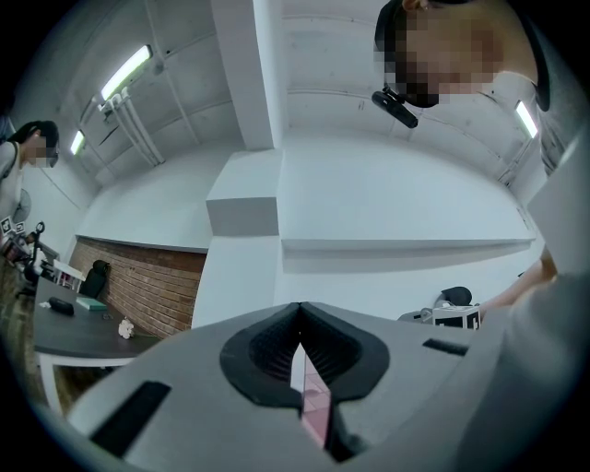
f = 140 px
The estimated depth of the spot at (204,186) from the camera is 110.9 centimeters.
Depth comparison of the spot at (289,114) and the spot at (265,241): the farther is the spot at (289,114).
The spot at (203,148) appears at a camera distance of 156.8 centimeters.
